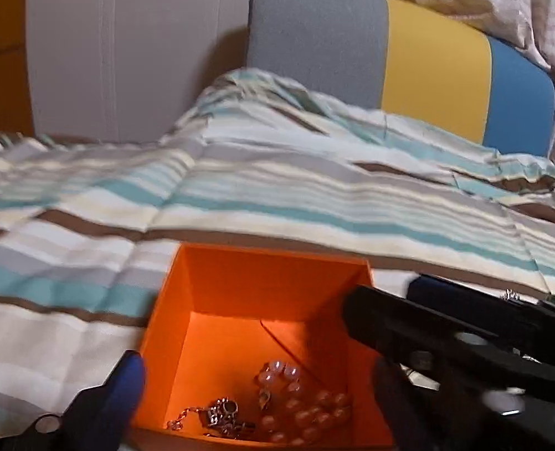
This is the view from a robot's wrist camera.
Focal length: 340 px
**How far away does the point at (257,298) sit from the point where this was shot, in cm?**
Somewhere near 19 centimeters.

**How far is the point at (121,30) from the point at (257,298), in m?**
I'd say 1.27 meters.

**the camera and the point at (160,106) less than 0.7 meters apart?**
no

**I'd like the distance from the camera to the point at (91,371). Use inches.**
Its depth is about 6 inches.

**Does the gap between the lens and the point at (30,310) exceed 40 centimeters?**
no

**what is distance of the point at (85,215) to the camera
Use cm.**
Approximately 26 centimeters.

